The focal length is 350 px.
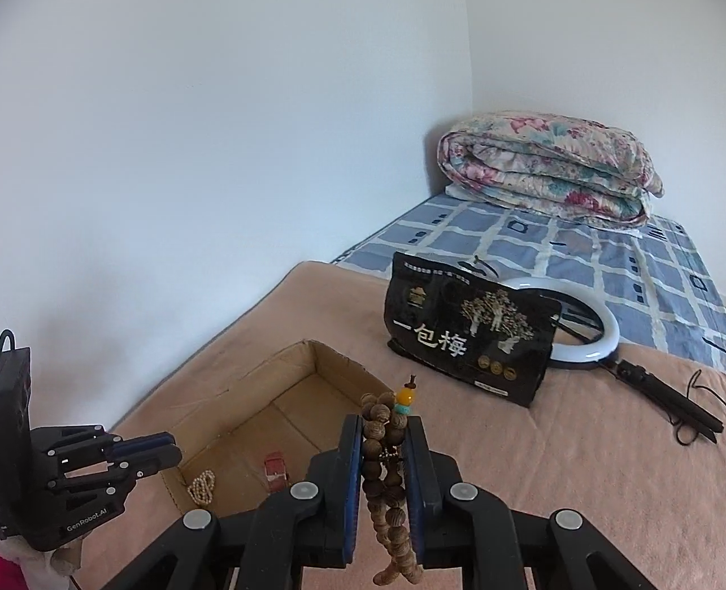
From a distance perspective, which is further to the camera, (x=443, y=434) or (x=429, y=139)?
(x=429, y=139)

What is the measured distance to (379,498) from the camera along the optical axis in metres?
0.101

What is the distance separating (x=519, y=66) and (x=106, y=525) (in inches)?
72.63

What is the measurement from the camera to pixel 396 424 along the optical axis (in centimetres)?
10.8

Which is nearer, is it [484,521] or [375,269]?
[484,521]

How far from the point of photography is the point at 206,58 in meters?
0.434

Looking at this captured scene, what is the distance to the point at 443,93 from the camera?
3.678 feet

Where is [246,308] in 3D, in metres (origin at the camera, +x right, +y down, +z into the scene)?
(-0.231, 0.023, 0.660)

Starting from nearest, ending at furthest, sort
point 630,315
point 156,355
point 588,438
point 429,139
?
point 588,438 → point 156,355 → point 630,315 → point 429,139

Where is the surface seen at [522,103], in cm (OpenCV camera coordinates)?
(67.6, -85.3, 123.5)

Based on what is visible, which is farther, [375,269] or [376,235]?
[376,235]

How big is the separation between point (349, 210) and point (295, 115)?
295mm

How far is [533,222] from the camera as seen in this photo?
37.35 inches

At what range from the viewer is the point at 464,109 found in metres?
1.299

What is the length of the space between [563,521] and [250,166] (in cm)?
65.4

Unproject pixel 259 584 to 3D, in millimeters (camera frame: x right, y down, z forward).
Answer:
(-18, 48, 42)

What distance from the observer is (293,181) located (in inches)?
26.91

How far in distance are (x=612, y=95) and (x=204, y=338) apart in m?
1.643

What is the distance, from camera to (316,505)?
0.067 meters

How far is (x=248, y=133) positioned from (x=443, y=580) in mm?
705

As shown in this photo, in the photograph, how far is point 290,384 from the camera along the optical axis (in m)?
0.466

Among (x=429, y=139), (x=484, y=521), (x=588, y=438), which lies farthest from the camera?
(x=429, y=139)

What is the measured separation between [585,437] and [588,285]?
427 mm
